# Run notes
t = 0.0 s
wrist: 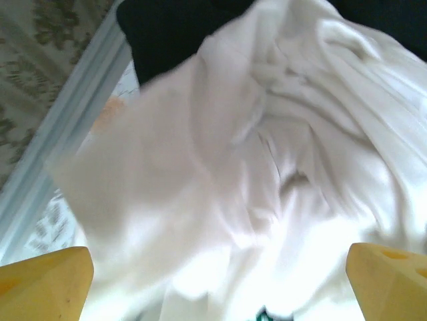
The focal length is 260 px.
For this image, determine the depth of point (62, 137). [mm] 278 mm
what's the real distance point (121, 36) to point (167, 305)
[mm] 299 mm
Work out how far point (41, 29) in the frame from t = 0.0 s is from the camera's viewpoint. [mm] 260 mm
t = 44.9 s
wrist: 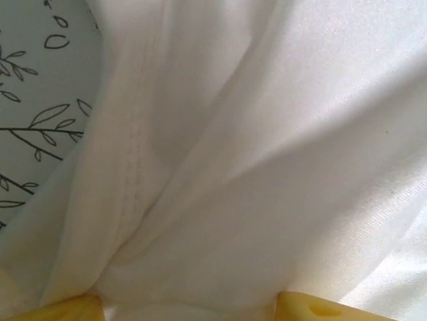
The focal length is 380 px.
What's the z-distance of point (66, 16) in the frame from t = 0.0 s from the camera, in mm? 282 mm
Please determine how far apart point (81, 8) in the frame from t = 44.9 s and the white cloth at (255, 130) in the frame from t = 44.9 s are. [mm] 49 mm
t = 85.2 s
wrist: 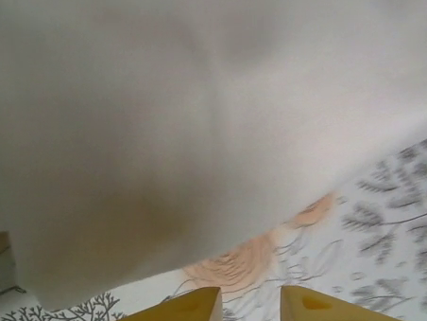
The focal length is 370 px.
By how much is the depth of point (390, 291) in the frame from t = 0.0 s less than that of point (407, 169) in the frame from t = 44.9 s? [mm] 35 mm
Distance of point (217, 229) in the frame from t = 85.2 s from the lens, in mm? 109 mm
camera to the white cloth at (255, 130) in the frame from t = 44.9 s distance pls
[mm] 95 mm
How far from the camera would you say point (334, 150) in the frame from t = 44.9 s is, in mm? 103 mm
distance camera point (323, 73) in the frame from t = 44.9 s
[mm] 100 mm
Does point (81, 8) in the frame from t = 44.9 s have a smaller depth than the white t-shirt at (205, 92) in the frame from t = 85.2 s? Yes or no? yes
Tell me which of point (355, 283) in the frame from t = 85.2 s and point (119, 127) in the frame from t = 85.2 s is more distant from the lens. point (355, 283) in the frame from t = 85.2 s
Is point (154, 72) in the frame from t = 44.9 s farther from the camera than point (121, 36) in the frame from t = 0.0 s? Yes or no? no
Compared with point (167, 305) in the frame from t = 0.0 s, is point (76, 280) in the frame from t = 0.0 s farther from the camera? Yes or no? no
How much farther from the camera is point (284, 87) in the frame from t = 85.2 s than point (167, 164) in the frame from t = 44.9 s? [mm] 21 mm
